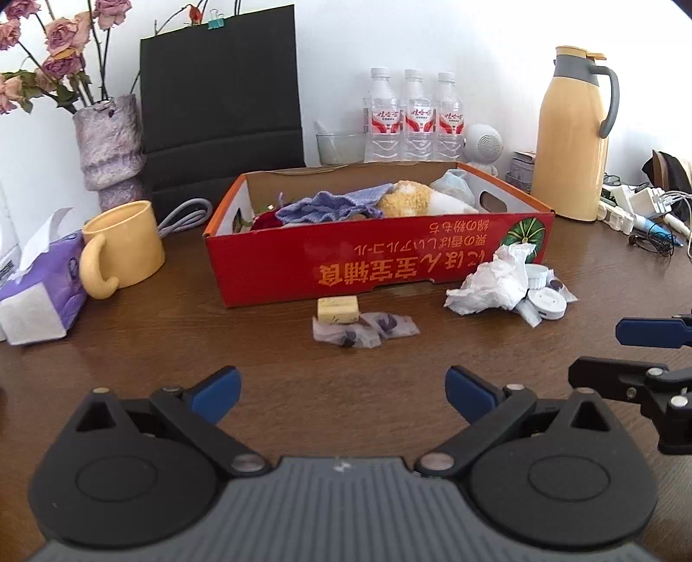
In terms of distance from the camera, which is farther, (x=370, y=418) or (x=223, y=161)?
(x=223, y=161)

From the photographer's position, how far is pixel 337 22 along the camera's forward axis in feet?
1.404

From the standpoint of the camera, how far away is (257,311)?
0.272m

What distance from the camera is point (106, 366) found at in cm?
21.0

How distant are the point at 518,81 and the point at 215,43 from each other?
1.956 ft

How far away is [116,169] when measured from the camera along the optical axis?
0.403 meters

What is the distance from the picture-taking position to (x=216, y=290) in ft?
0.988

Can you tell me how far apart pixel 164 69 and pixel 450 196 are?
0.456 meters

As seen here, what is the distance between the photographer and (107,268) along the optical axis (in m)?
0.293

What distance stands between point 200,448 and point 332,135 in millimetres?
537

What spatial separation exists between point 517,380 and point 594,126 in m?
0.469

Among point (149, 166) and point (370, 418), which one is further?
point (149, 166)

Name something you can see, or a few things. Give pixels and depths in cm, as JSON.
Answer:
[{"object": "red cardboard box", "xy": [381, 268], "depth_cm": 27.5}, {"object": "yellow mug", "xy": [123, 247], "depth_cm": 29.4}, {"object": "small yellow block", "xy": [337, 308], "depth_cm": 25.2}]

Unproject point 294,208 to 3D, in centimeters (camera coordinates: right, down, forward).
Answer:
(-4.5, -7.5, 28.9)

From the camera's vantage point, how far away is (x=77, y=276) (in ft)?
0.891

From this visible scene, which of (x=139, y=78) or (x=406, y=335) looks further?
(x=139, y=78)

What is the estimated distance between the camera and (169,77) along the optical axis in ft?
1.163

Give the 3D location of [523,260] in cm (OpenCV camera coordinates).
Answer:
(15.0, -2.4, 24.0)
